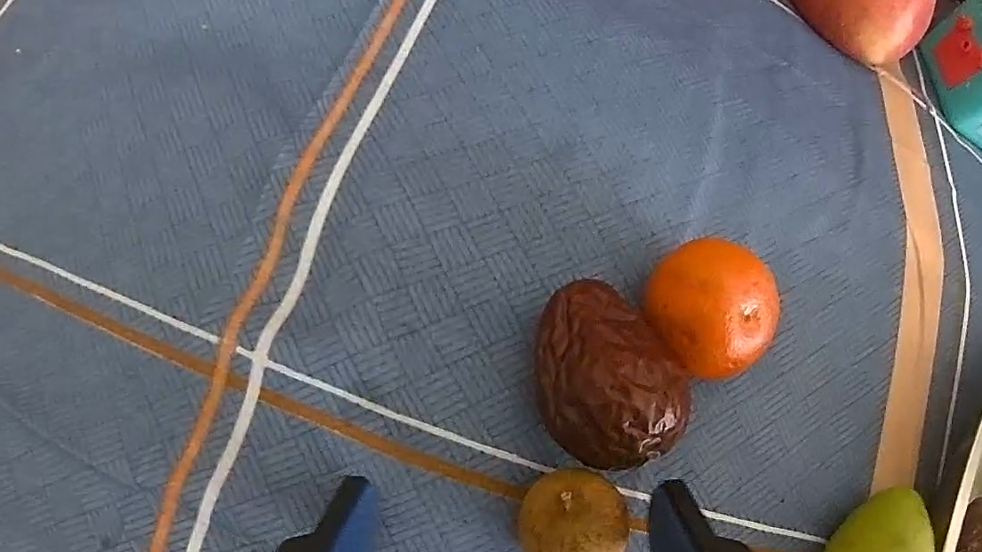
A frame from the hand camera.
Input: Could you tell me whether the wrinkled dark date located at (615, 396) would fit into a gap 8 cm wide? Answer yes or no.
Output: yes
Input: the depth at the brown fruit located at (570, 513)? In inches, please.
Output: 4.4 in
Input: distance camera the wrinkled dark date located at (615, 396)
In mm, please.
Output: 113 mm
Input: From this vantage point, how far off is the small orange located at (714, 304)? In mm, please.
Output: 121 mm
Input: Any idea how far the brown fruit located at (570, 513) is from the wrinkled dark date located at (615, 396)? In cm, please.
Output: 2.7 cm
